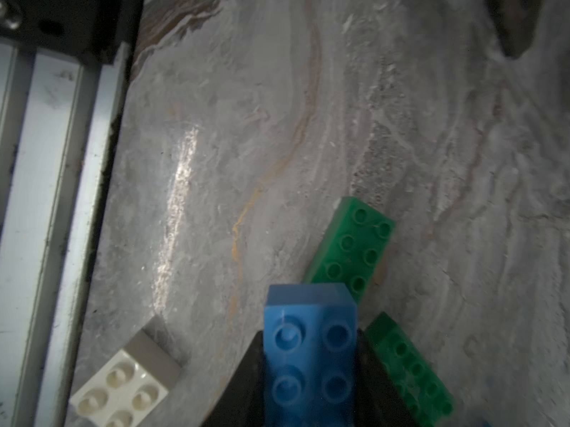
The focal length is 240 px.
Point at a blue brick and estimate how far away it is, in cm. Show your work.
Pixel: (309, 313)
Edge pixels: (264, 355), (353, 355)
Span in pixels = 353 - 264 = 89 px
Physical span: about 2.9 cm
Distance from the camera = focal length * physical span / span in pixels = 240 * 2.9 / 89 = 7.8 cm
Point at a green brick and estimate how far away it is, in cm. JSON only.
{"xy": [347, 257], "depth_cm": 13.4}
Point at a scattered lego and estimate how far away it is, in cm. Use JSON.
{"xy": [127, 389], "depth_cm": 11.5}
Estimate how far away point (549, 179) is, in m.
0.179
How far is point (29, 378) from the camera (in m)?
0.123
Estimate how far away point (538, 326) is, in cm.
18.3
